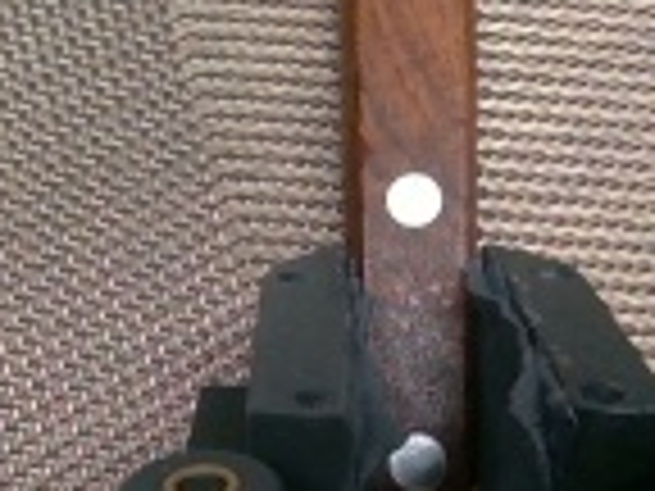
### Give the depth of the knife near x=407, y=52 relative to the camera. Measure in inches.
3.9

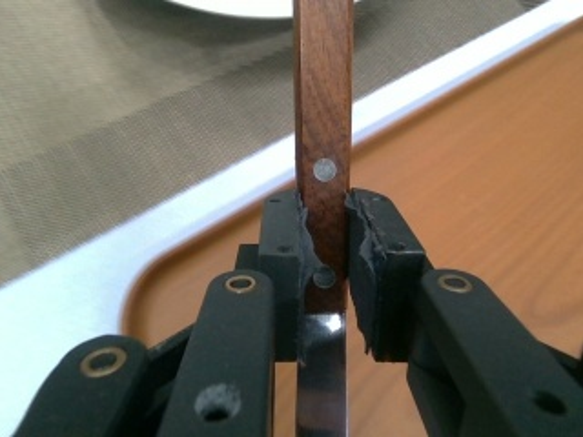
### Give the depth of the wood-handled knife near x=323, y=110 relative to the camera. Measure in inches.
3.7

